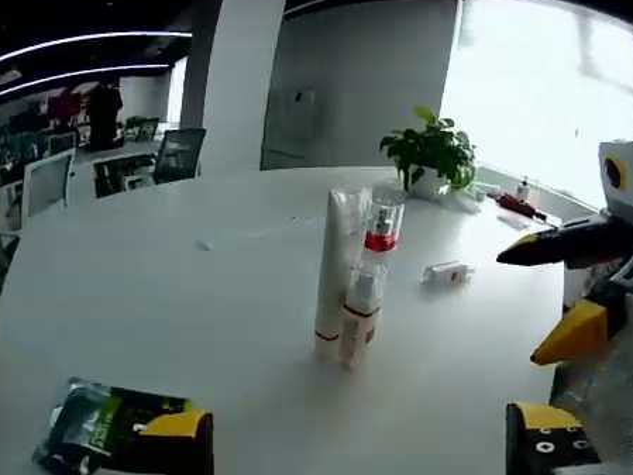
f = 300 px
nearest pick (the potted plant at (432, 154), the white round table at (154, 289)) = the white round table
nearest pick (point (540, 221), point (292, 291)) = point (292, 291)
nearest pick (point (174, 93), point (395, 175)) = point (395, 175)
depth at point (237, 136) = 2.8 m
